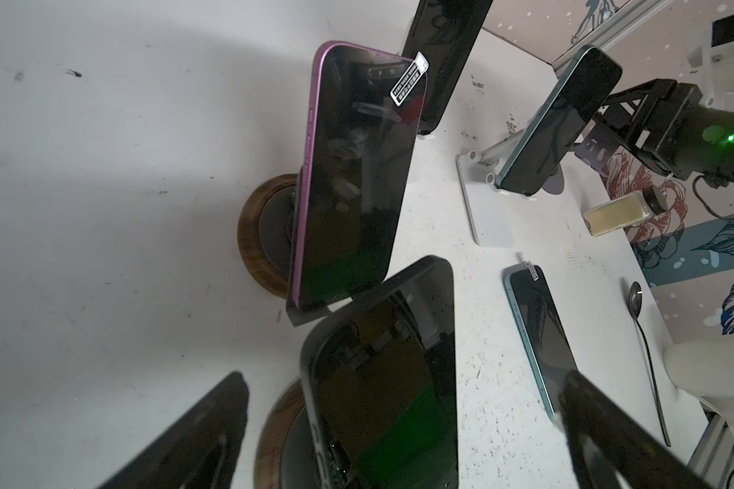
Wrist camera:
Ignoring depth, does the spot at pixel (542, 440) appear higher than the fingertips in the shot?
No.
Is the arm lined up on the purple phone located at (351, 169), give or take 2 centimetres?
No.
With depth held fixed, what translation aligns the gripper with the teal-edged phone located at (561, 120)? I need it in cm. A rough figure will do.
Right by 16 centimetres; up by 1 centimetre.
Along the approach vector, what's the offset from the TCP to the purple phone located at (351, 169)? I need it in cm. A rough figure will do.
10 centimetres.
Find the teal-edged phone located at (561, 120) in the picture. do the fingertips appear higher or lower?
The fingertips are lower in the picture.
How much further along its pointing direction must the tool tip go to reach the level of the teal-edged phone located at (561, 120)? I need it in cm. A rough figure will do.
25 centimetres.
